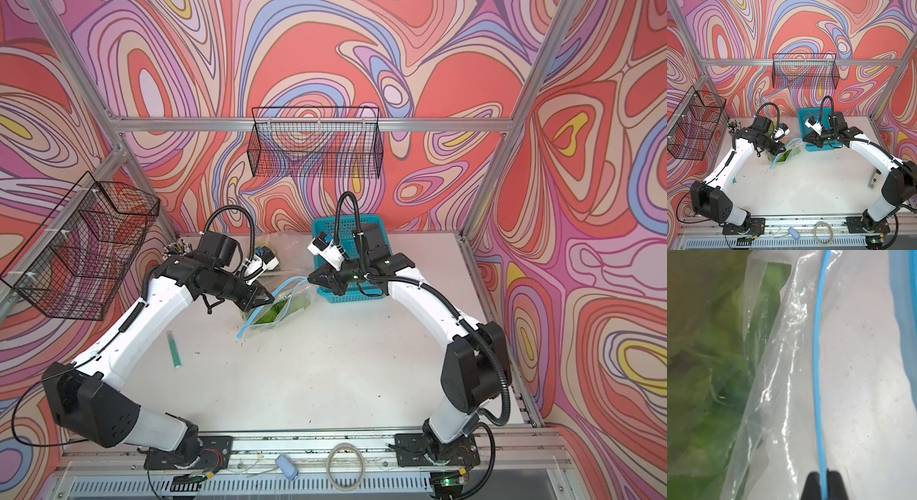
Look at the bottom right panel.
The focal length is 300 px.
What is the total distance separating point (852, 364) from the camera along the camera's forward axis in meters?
0.332

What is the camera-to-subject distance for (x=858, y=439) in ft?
1.093

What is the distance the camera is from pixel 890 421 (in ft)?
1.118

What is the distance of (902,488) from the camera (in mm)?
343

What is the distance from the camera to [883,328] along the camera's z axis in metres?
0.339

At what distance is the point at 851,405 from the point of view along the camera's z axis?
0.332m

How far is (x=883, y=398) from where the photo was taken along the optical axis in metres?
0.339

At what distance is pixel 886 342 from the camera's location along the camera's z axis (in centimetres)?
34.0

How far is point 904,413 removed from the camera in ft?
1.130
